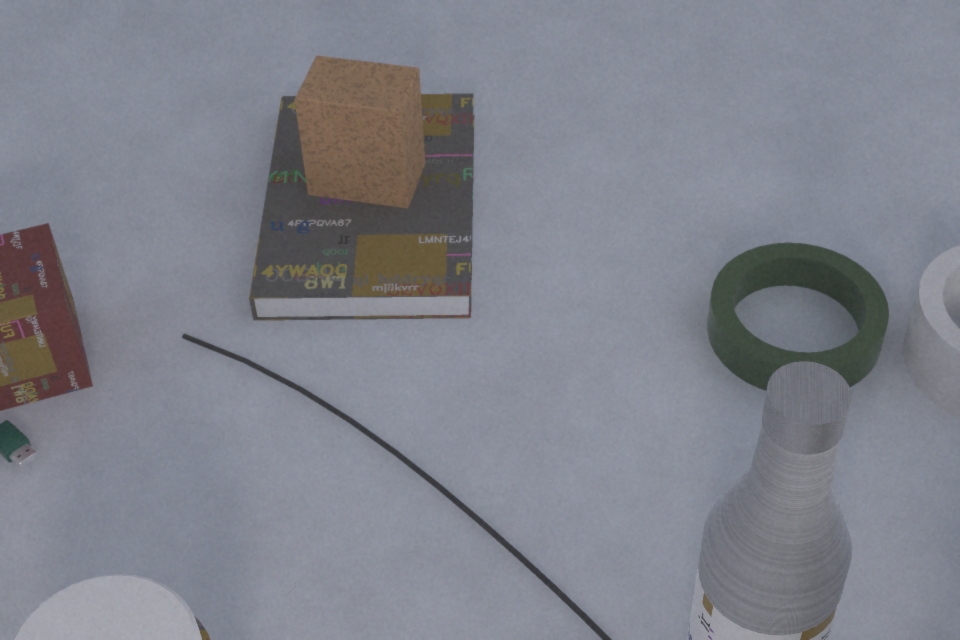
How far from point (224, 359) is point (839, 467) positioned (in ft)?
1.163

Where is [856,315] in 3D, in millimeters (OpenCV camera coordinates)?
(222, -3, 863)

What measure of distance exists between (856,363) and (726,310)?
3.09 inches

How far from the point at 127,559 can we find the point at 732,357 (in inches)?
13.79

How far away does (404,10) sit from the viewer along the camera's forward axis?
1.094 metres

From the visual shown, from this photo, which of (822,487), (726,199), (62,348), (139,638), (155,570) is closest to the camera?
(822,487)

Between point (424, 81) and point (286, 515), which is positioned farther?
point (424, 81)

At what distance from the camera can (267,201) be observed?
92.2cm

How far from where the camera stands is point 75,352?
2.698 ft

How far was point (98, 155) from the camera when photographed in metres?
0.988

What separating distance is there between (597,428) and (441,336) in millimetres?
113

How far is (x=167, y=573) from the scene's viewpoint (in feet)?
2.484

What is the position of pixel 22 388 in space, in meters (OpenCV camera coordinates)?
(-0.258, 0.039, 0.828)

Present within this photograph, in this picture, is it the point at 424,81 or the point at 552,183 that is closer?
the point at 552,183

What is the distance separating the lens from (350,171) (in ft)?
2.958

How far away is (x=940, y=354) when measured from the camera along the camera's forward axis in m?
0.799

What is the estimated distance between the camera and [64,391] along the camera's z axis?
2.757 ft
